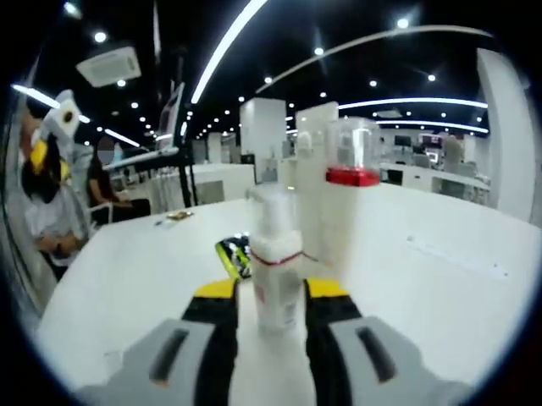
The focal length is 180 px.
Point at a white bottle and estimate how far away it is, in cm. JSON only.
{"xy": [275, 241], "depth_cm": 8.9}
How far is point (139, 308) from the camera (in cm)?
12.7
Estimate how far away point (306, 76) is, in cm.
329.6
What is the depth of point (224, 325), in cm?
6.1
